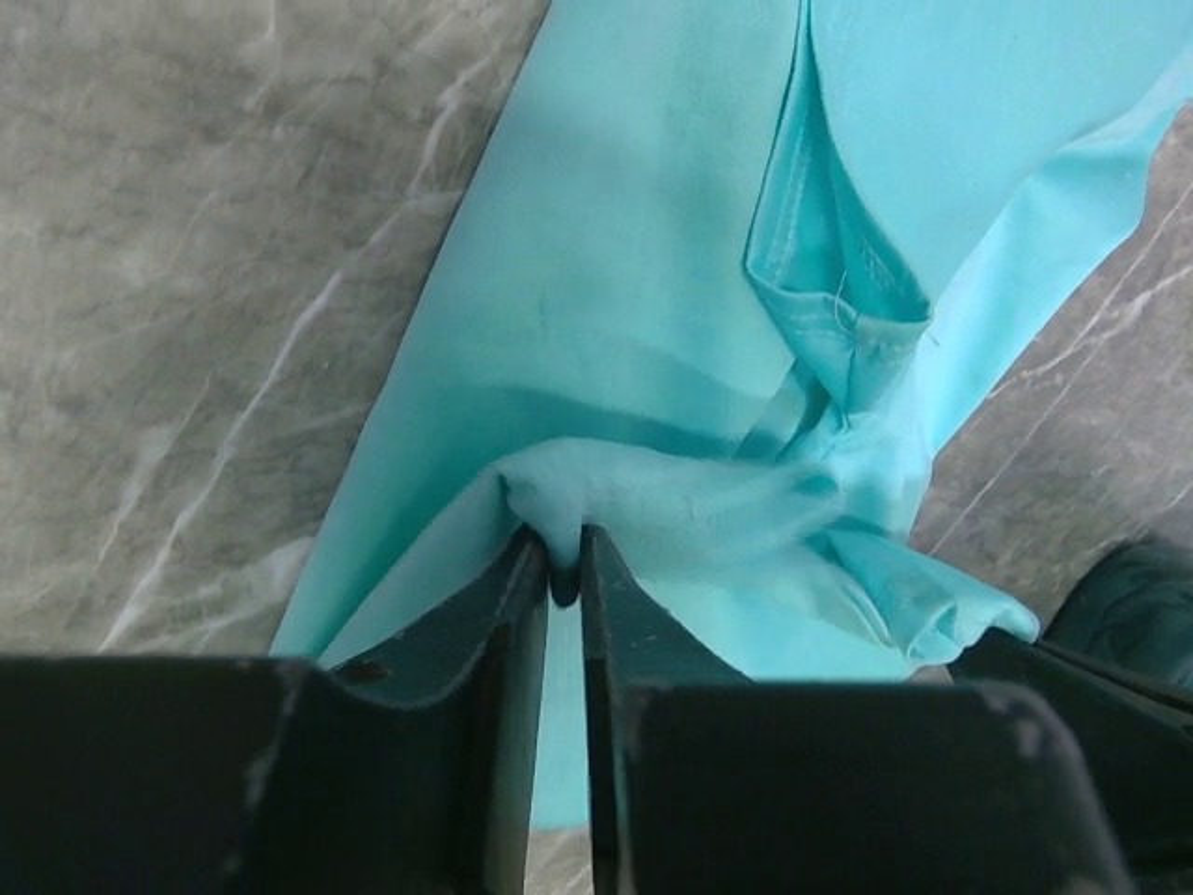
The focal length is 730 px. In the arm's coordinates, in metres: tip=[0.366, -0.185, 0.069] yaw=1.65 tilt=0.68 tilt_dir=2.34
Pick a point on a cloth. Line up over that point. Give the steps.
Cloth: pixel (759, 237)
Spot straight below the gripper: (506, 481)
Gap right in the image ≈ 0.079 m
Gap up in the image ≈ 0.047 m
Image right, in the arm's axes = (cos(yaw), sin(yaw)) = (cos(1.65), sin(1.65)) = (-0.079, 0.997)
Image up, in the arm's axes = (-sin(yaw), cos(yaw)) = (-0.997, -0.079)
Move = gap right * image right + gap up * image up = 0.079 * (-0.079, 0.997) + 0.047 * (-0.997, -0.079) = (-0.053, 0.075) m
Target = tip + move = (0.366, -0.185) + (-0.053, 0.075) = (0.313, -0.110) m
Length of the move = sqrt((-0.053)^2 + 0.075^2) = 0.092 m
Lined up already (within 0.02 m)? 0.092 >= 0.02, so no
